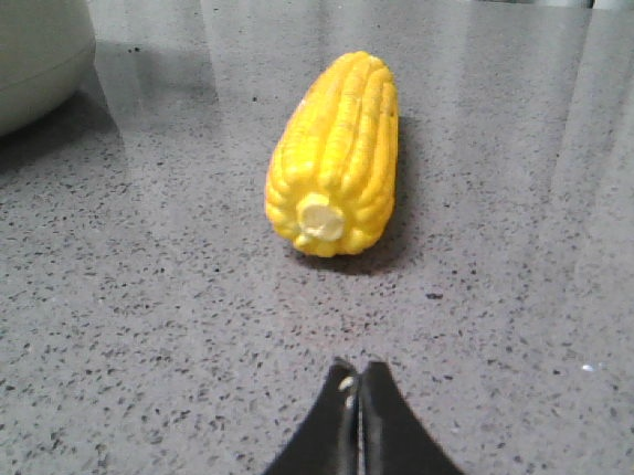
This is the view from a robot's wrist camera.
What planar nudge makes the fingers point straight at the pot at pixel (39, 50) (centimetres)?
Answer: left: 16.1 cm, then up: 7.0 cm
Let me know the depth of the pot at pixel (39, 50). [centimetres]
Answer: 27.9 cm
